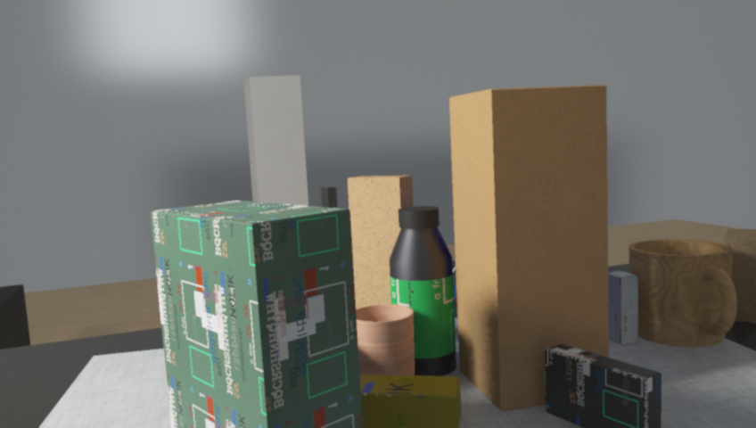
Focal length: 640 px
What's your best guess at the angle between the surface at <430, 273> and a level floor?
roughly 90 degrees
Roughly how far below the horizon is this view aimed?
roughly 7 degrees
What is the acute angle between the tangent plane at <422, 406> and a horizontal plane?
roughly 90 degrees
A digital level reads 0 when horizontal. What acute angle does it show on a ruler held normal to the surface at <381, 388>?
roughly 90 degrees
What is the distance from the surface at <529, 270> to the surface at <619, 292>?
roughly 151 mm
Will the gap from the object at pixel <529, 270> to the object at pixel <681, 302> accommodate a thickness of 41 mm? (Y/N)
Y
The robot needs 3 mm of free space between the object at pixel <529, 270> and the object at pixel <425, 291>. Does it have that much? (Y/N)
Y
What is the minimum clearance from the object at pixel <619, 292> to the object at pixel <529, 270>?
roughly 64 mm
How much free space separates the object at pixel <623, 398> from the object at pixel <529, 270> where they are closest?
roughly 5 mm
